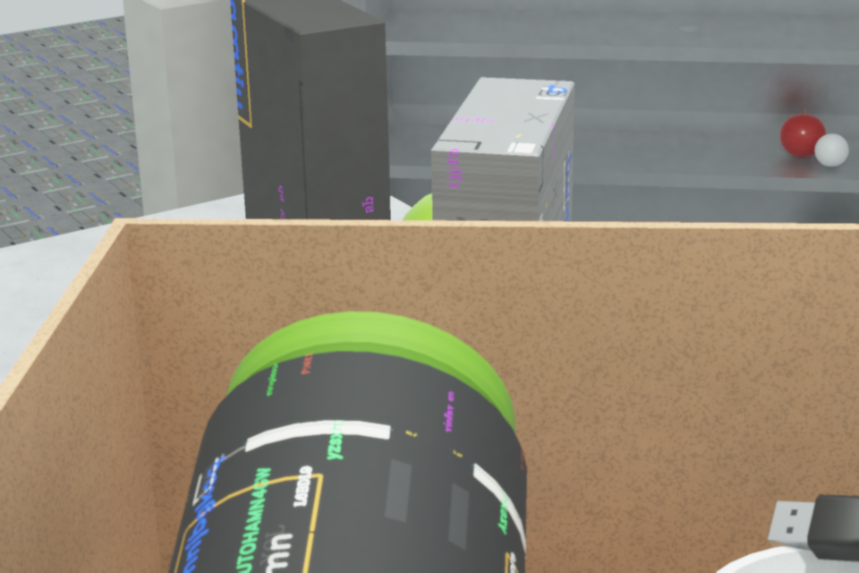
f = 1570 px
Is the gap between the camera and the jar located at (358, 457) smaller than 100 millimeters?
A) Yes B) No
B) No
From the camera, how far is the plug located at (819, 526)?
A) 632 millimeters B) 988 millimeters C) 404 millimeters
C) 404 millimeters
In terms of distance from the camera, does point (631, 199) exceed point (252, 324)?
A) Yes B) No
A) Yes
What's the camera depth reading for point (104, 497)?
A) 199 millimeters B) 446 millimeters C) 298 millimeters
B) 446 millimeters
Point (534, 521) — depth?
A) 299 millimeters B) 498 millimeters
B) 498 millimeters
